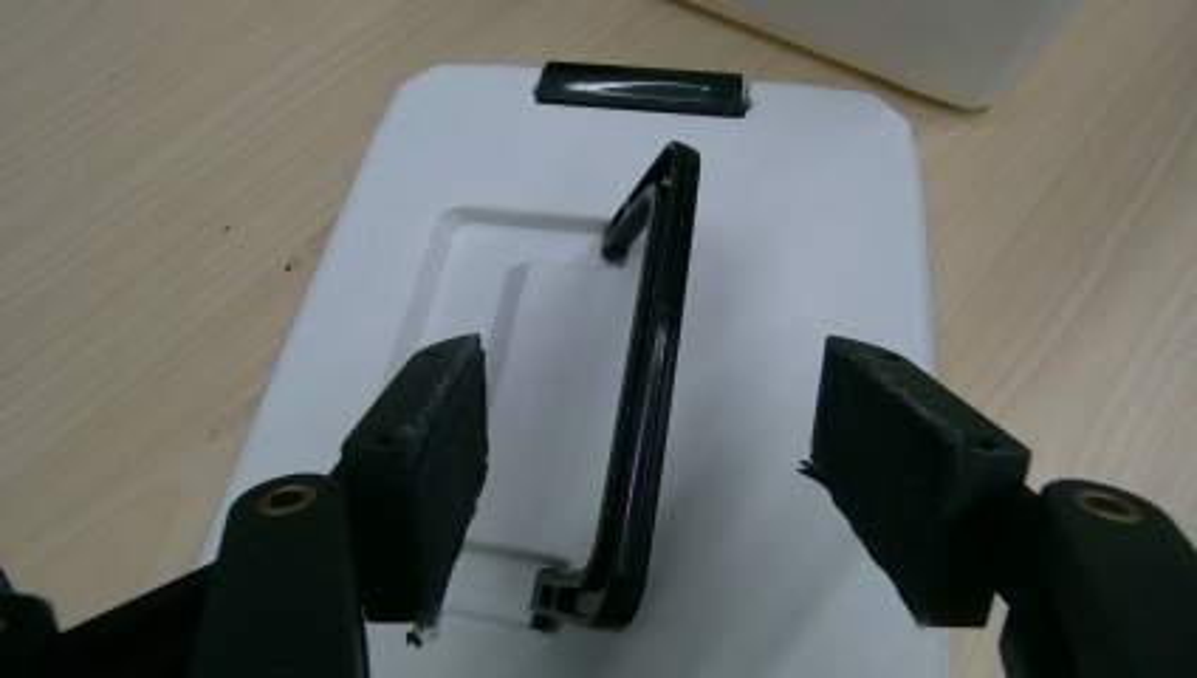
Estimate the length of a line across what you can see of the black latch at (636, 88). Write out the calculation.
True span ≈ 6.8 cm
Endpoints: (538, 82), (746, 96)
Span in pixels = √((746 - 538)² + (96 - 82)²) = 208 px
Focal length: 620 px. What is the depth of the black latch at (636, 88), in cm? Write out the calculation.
Depth = focal length × true span / span in pixels = 620 × 6.8 / 208 = 20.3 cm
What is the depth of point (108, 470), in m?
0.193
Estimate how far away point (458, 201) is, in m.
0.188
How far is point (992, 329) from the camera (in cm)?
18.8
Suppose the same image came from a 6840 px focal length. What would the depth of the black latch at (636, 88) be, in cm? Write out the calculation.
Depth = focal length × true span / span in pixels = 6840 × 6.8 / 208 = 223.6 cm
